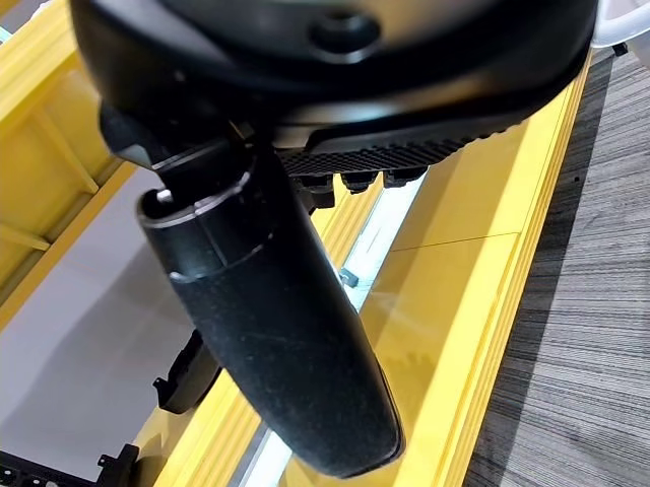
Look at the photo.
Which lies at the greater depth: pixel (91, 129) or pixel (623, 337)? Reply in plain English. Comparing pixel (91, 129) with pixel (623, 337), the object at greater depth is pixel (623, 337).
Compute the depth of pixel (599, 275) in camera coordinates. Reply in plain English. The distance from the camera to pixel (599, 275) is 65.0 cm.
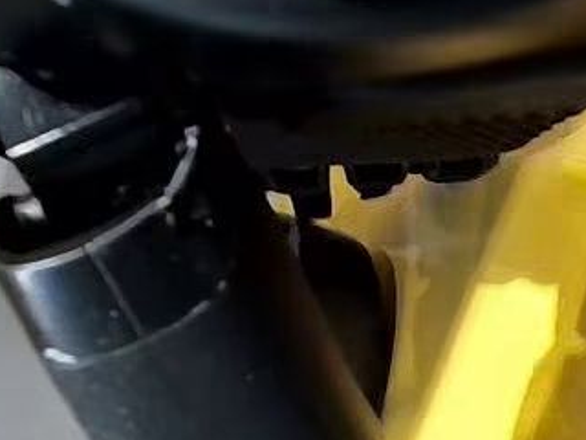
Which lies at the greater depth: pixel (440, 417) or pixel (74, 400)? Reply in plain English. Comparing pixel (440, 417) with pixel (74, 400), the object at greater depth is pixel (440, 417).
Compute the depth of pixel (46, 297) in camera coordinates. Reply in plain English. The distance from the camera to pixel (46, 297) is 5.5 cm.
